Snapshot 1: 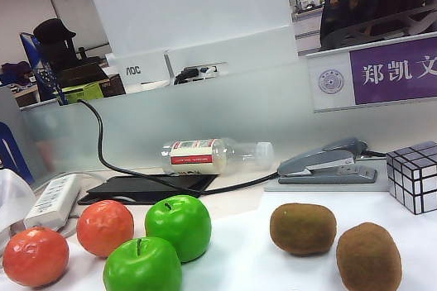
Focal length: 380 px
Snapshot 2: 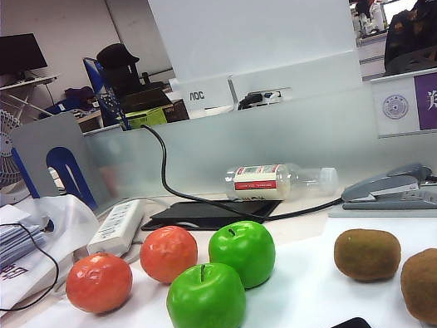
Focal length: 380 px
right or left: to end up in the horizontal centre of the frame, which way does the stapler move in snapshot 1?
Left

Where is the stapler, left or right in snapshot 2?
Right

